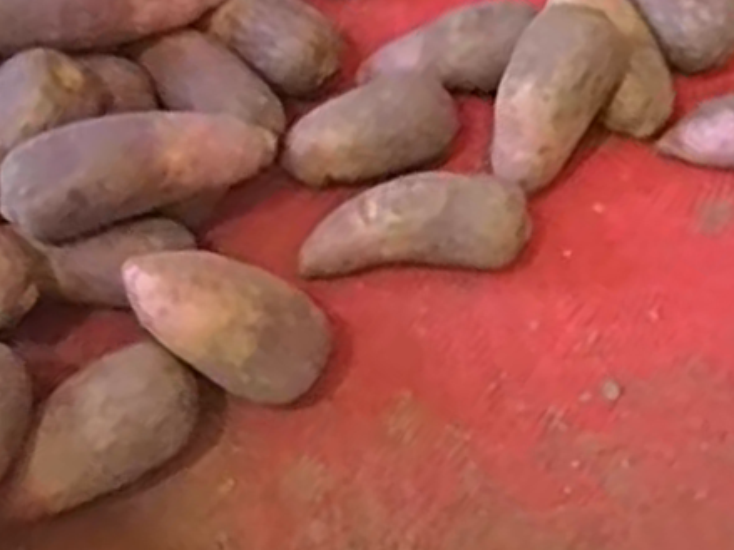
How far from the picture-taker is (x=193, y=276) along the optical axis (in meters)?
0.759

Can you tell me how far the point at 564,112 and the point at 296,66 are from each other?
0.662ft

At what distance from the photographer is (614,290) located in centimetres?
88.4

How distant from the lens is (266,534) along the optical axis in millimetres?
793

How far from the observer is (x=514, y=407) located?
0.847 meters

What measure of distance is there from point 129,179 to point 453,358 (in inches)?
10.65

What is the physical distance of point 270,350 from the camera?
0.777 meters

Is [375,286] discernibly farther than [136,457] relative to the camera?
Yes

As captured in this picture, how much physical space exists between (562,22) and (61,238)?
0.385 meters

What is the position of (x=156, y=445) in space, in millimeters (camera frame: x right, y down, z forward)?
(-140, 114, 767)

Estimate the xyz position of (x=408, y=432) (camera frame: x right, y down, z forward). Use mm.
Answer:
(29, 112, 836)

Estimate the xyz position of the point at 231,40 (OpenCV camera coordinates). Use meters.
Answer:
(-0.106, -0.183, 0.897)

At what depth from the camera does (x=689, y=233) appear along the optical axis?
0.899 m

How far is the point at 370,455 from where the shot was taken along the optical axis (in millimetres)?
826

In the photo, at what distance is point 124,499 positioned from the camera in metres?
0.785

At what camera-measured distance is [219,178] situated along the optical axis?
2.681 feet

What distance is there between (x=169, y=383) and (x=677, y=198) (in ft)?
1.358

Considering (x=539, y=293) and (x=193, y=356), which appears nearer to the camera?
(x=193, y=356)

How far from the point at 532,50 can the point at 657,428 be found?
0.930ft

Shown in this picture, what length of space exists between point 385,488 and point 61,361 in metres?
0.256
